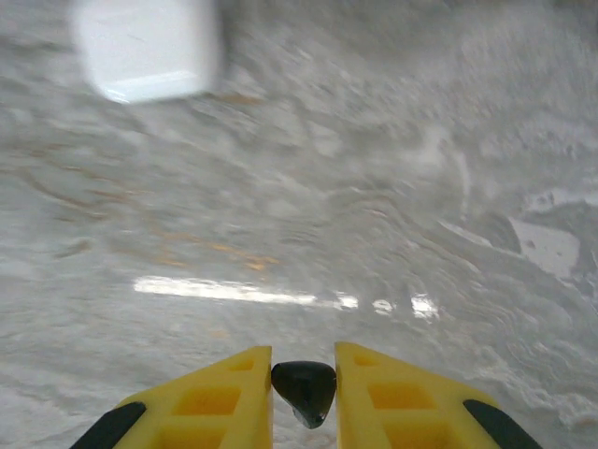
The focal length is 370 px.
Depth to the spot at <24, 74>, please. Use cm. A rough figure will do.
Maybe 17 centimetres.

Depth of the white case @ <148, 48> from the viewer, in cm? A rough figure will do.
Somewhere near 14 centimetres.

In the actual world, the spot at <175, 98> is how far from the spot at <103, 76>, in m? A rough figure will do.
Straight line: 0.03 metres.

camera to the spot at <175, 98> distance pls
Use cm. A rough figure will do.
Its depth is about 17 centimetres.

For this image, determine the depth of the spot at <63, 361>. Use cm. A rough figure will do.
Roughly 22 centimetres from the viewpoint.

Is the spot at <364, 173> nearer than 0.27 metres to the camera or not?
yep

